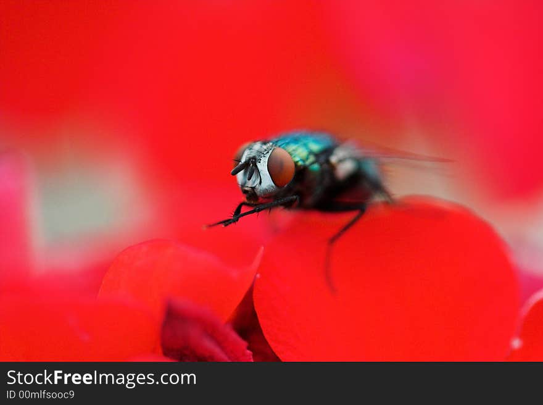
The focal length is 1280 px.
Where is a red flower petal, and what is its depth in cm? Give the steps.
Position in the image: (389, 288)
Edge pixels: (254, 291), (517, 284)
Size in the image = √((517 - 254)² + (291 - 284)²) = 263 px
Actual size ≈ 1.1 cm
Distance from the camera = focal length · actual size / size in the image = 1280 · 1.1 / 263 = 5.4 cm
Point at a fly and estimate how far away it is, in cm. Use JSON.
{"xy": [306, 178], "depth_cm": 6.1}
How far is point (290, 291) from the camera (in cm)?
5.0
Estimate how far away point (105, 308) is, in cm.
4.3
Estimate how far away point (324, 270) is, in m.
0.05
